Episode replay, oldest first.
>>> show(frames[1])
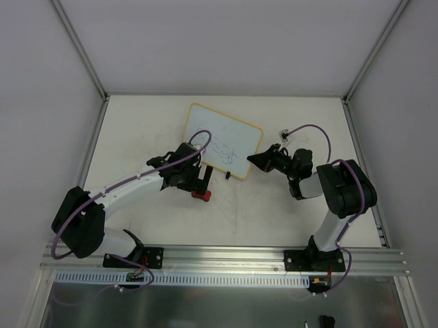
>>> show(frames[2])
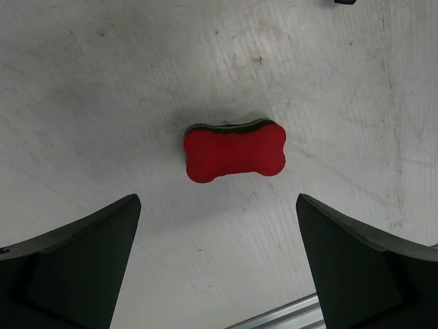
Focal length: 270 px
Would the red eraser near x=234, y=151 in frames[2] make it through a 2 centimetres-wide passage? no
